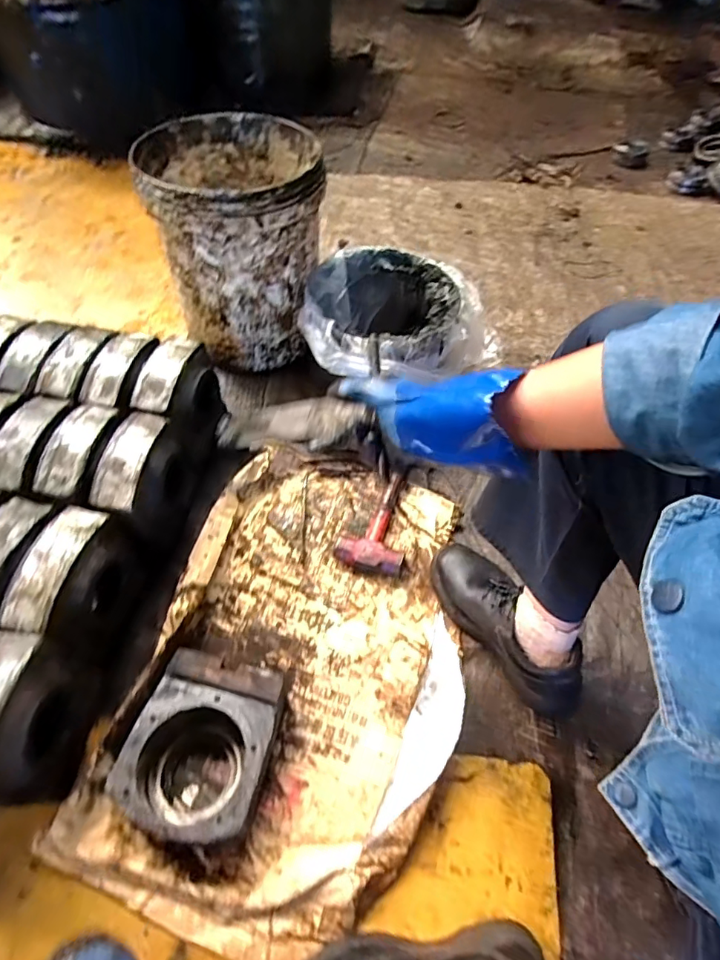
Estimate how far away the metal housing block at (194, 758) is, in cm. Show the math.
Opposite edges: (220, 658), (153, 836)
Physical size ≈ 23.5 cm
Apparent size = √((220 − 153)² + (836 − 658)²) = 190 px
Focal length ≈ 490 px
Depth = focal length × physical size ÷ apparent size = 490 × 23.5 ÷ 190 = 60.6 cm
